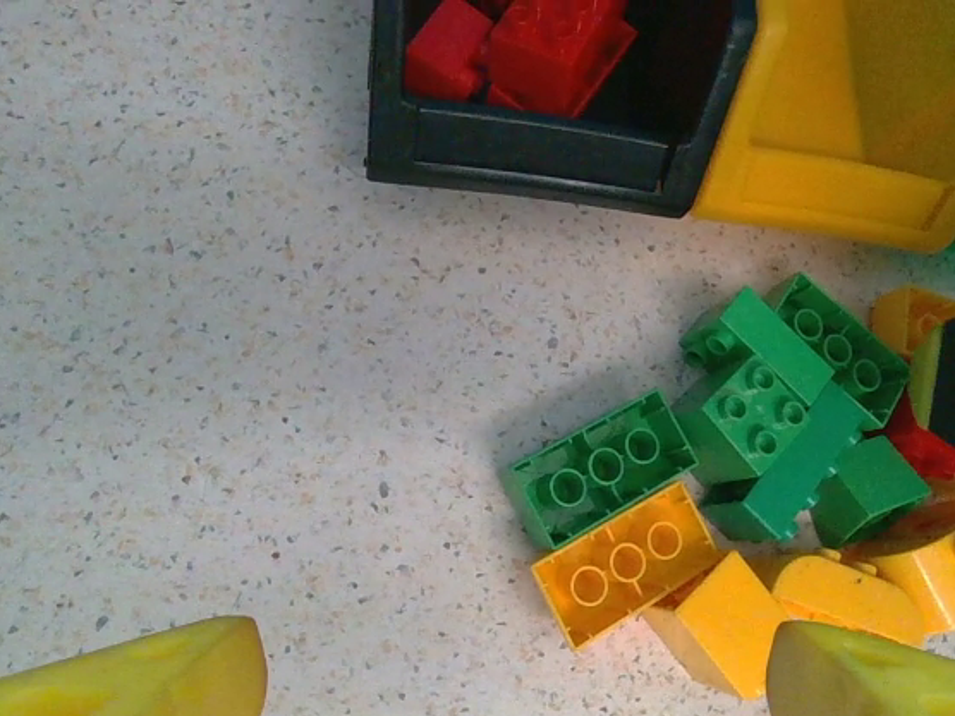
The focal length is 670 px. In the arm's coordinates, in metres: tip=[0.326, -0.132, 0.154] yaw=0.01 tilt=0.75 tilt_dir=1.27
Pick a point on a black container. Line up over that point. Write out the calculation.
Black container: pixel (523, 155)
Going straight down, the gripper lands at: (398, 604)
Error right in the picture ≈ 0.031 m
Error up in the picture ≈ 0.151 m
Picture right, in the arm's axes = (cos(yaw), sin(yaw)) = (cos(0.01), sin(0.01)) = (1.000, 0.010)
Picture up, in the arm's axes = (-sin(yaw), cos(yaw)) = (-0.010, 1.000)
Move = error right × picture right + error up × picture up = 0.031 × (1.000, 0.010) + 0.151 × (-0.010, 1.000) = (0.029, 0.151) m
New position = tip + move = (0.326, -0.132) + (0.029, 0.151) = (0.355, 0.019) m
Distance to move = √(0.029² + 0.151²) = 0.154 m
Lined up before the move (within 0.02 m)? 0.154 ≥ 0.02, so no
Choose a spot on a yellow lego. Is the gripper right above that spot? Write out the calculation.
Yellow lego: pixel (626, 560)
Going straight down, the gripper lands at: (398, 604)
Error right in the picture ≈ 0.075 m
Error up in the picture ≈ 0.015 m
Picture right, in the arm's axes = (cos(yaw), sin(yaw)) = (cos(0.01), sin(0.01)) = (1.000, 0.010)
Picture up, in the arm's axes = (-sin(yaw), cos(yaw)) = (-0.010, 1.000)
Move = error right × picture right + error up × picture up = 0.075 × (1.000, 0.010) + 0.015 × (-0.010, 1.000) = (0.075, 0.016) m
New position = tip + move = (0.326, -0.132) + (0.075, 0.016) = (0.401, -0.116) m
Distance to move = √(0.075² + 0.016²) = 0.077 m
Lined up (within 0.02 m)? 0.077 ≥ 0.02, so no
